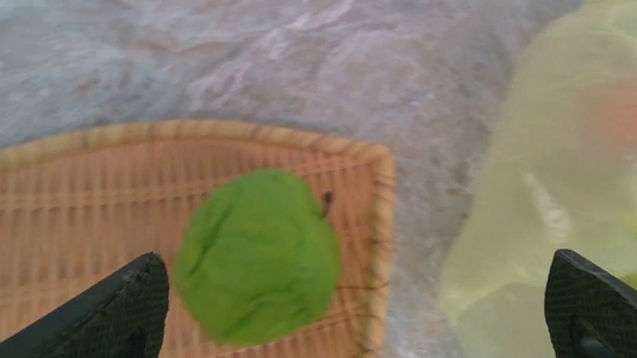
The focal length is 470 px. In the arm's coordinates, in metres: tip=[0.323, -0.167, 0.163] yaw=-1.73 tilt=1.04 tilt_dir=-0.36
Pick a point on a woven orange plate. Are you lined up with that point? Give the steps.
Woven orange plate: pixel (68, 209)
Spot straight below the gripper: (272, 328)
Error right in the picture ≈ -0.093 m
Error up in the picture ≈ 0.051 m
Picture right, in the arm's axes = (cos(yaw), sin(yaw)) = (cos(-1.73), sin(-1.73)) = (-0.159, -0.987)
Picture up, in the arm's axes = (-sin(yaw), cos(yaw)) = (0.987, -0.159)
Move = error right * picture right + error up * picture up = -0.093 * (-0.159, -0.987) + 0.051 * (0.987, -0.159) = (0.065, 0.084) m
Target = tip + move = (0.323, -0.167) + (0.065, 0.084) = (0.388, -0.083) m
Distance to move = sqrt(0.065^2 + 0.084^2) = 0.106 m
Lined up (within 0.02 m)? 0.106 >= 0.02, so no
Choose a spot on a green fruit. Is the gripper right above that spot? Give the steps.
Green fruit: pixel (258, 255)
Spot straight below the gripper: (272, 328)
Error right in the picture ≈ -0.010 m
Error up in the picture ≈ 0.024 m
Picture right, in the arm's axes = (cos(yaw), sin(yaw)) = (cos(-1.73), sin(-1.73)) = (-0.159, -0.987)
Picture up, in the arm's axes = (-sin(yaw), cos(yaw)) = (0.987, -0.159)
Move = error right * picture right + error up * picture up = -0.010 * (-0.159, -0.987) + 0.024 * (0.987, -0.159) = (0.025, 0.006) m
Target = tip + move = (0.323, -0.167) + (0.025, 0.006) = (0.348, -0.161) m
Distance to move = sqrt(0.025^2 + 0.006^2) = 0.026 m
Lined up (within 0.02 m)? 0.026 >= 0.02, so no
